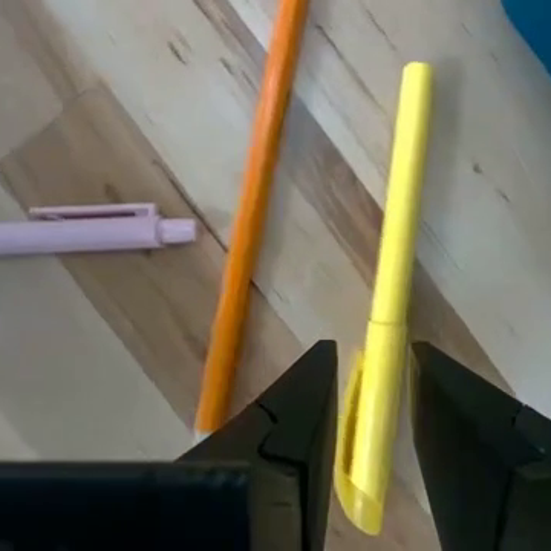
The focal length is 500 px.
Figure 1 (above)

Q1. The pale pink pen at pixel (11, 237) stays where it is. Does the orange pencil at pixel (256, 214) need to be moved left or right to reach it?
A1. left

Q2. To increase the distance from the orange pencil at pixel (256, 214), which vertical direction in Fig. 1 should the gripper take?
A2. down

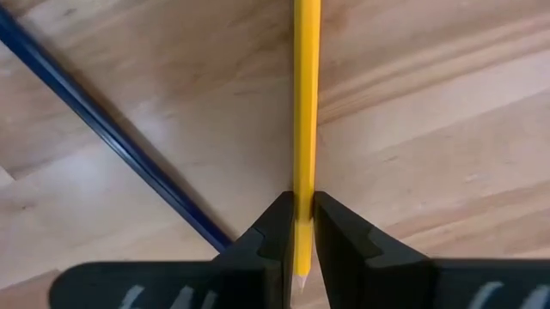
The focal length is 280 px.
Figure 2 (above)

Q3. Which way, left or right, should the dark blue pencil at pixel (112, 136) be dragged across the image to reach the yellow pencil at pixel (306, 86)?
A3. right

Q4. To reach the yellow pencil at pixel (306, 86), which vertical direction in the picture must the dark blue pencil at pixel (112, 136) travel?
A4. up

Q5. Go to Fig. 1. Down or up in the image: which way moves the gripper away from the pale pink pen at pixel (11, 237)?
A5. down

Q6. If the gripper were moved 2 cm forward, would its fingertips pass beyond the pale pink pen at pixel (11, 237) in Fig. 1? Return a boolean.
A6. False

